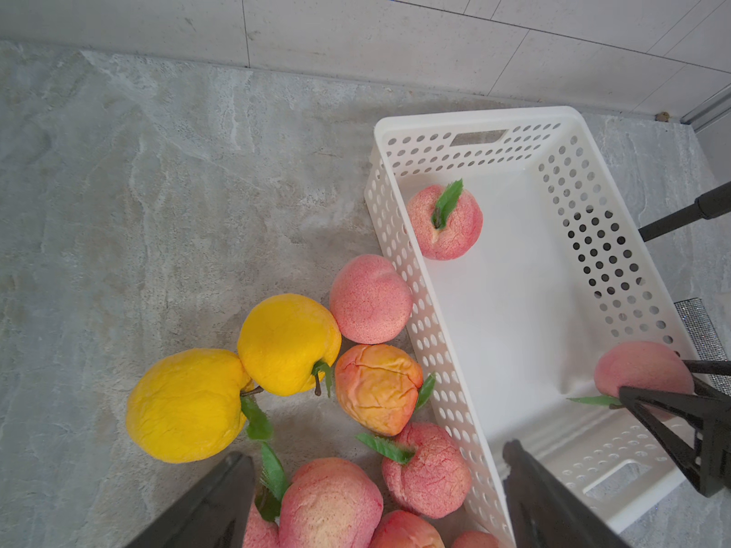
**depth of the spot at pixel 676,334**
about 27.3cm

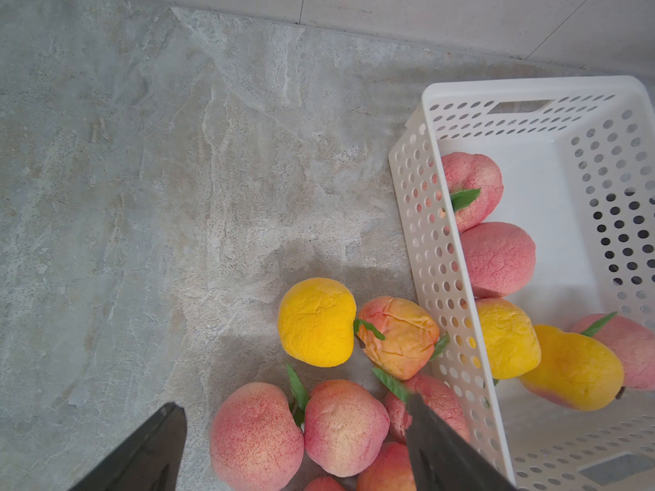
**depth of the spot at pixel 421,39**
about 37.7cm

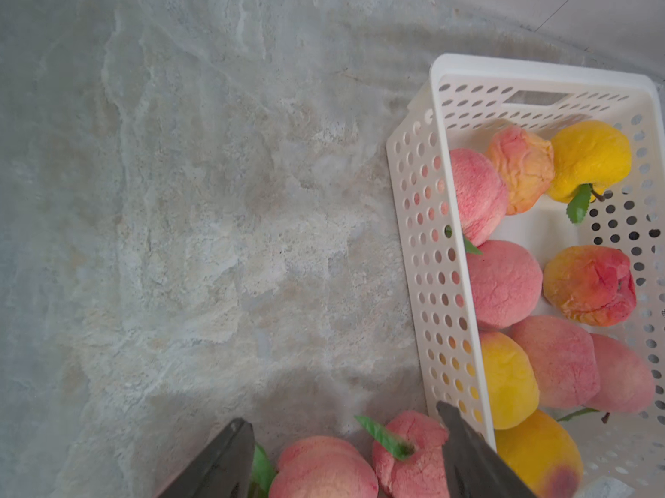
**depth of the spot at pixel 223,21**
about 22.9cm

